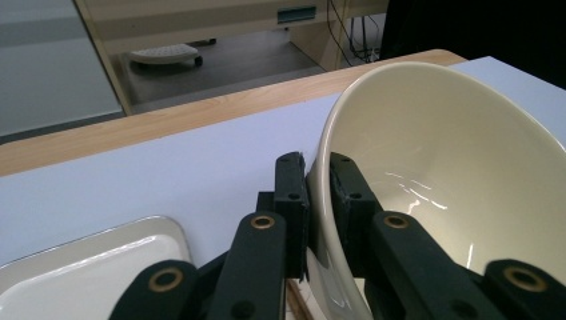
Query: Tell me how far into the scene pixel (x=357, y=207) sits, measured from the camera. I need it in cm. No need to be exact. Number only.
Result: 7
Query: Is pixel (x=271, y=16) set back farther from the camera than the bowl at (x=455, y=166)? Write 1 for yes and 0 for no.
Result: 1
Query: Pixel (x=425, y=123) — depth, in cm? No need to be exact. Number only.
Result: 13
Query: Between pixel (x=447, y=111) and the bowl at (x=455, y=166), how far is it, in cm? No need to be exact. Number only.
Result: 3
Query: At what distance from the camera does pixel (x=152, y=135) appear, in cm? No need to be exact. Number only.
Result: 39
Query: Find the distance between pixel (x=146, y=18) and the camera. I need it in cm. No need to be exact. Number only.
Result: 118
